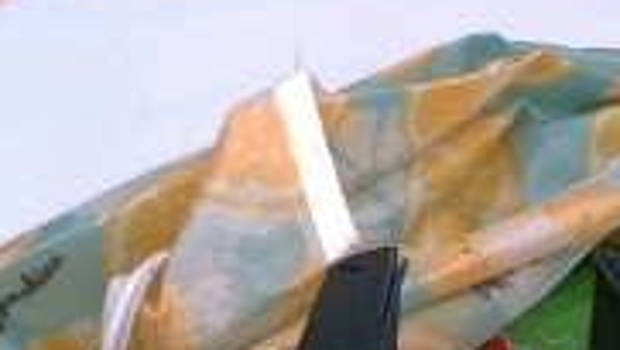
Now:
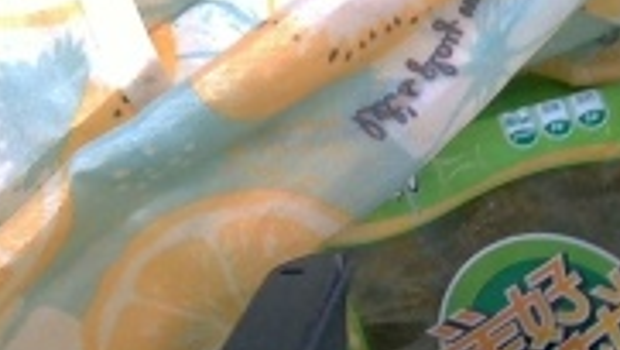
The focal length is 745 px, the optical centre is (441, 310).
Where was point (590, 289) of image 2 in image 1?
out of view
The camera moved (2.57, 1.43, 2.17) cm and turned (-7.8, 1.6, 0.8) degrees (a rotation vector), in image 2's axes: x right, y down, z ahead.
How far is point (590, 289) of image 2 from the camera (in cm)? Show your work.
Match in image 1: out of view, so can't triangulate
Depth by eye ≈ 16.3 cm
